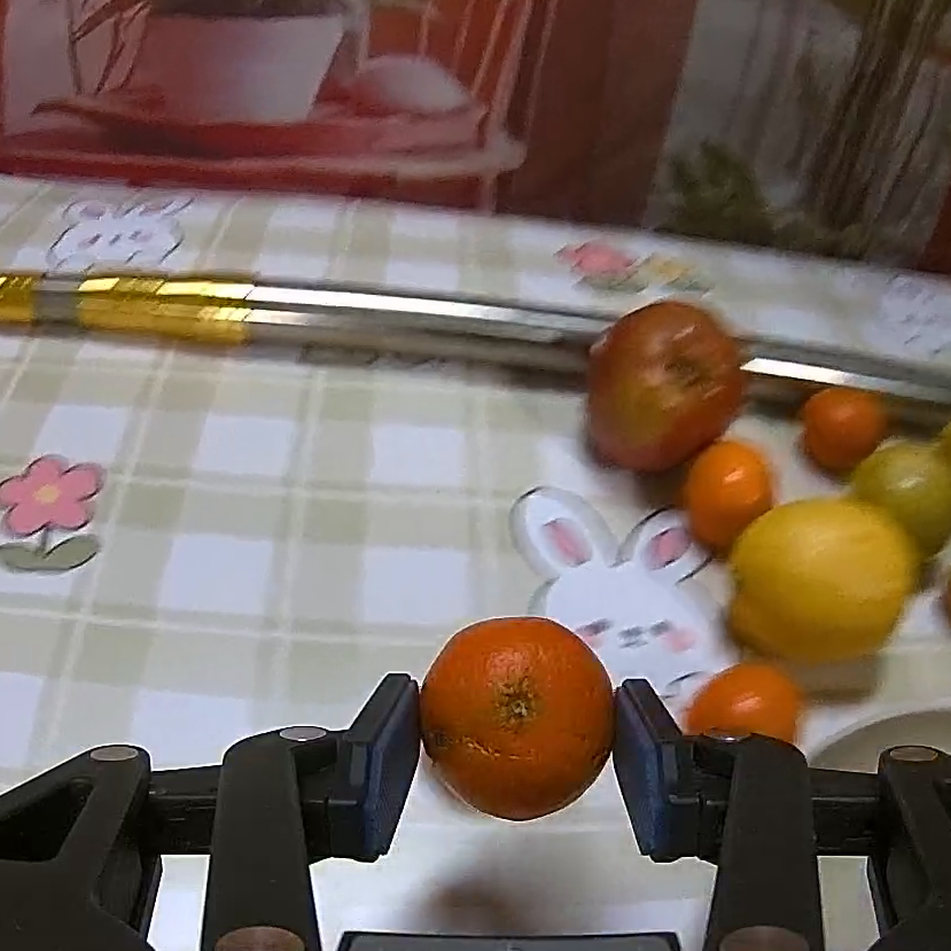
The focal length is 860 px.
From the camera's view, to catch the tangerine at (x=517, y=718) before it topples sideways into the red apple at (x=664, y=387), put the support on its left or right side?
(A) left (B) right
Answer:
B
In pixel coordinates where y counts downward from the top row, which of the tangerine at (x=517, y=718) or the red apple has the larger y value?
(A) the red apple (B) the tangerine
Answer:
B
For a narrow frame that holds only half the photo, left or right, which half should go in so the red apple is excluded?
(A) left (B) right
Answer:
A
